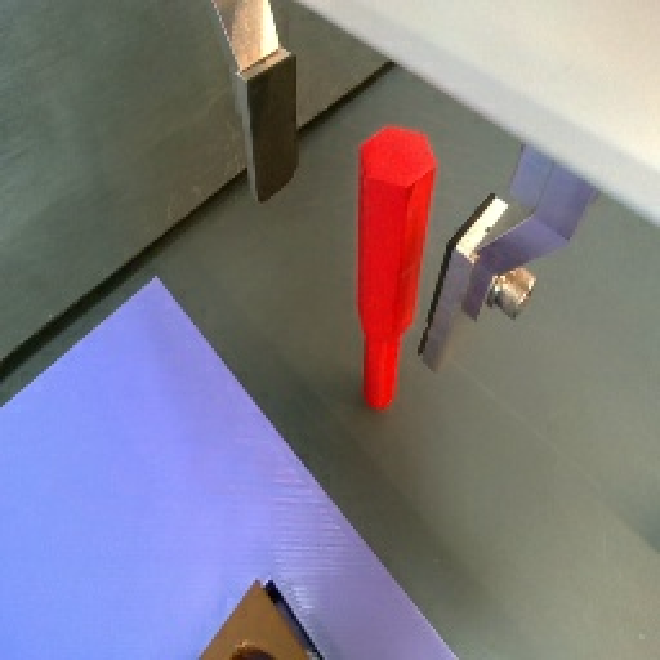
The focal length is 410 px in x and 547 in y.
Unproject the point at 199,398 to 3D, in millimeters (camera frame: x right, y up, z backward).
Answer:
(-41, -16, -135)

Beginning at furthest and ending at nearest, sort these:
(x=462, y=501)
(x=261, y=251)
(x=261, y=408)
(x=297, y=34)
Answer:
(x=297, y=34) → (x=261, y=251) → (x=261, y=408) → (x=462, y=501)

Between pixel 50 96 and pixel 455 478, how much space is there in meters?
0.25

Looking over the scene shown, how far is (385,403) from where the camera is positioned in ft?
0.61

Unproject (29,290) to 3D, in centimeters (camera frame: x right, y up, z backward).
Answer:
(-15.4, 1.7, -21.0)

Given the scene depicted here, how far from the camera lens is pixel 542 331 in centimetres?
20.6

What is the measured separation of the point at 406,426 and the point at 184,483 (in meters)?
0.10

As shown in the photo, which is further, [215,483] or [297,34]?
[297,34]

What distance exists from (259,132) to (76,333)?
14.7cm

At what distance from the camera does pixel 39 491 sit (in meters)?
0.12

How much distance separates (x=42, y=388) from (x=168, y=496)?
60mm

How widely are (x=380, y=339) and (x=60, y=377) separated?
0.380 ft

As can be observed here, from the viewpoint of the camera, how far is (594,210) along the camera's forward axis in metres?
0.24

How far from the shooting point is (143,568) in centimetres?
11.1

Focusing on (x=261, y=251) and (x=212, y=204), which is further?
(x=212, y=204)

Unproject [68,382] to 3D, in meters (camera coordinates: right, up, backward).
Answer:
(-0.089, -0.013, -0.140)

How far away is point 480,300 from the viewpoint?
0.11 metres

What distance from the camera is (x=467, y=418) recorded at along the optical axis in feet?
0.61

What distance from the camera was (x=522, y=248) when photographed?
9.6 cm

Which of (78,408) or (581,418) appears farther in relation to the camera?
(581,418)

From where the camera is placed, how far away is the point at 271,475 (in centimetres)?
12.2

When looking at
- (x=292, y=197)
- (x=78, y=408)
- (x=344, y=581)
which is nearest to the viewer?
(x=344, y=581)

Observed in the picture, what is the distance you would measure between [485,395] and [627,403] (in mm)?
64
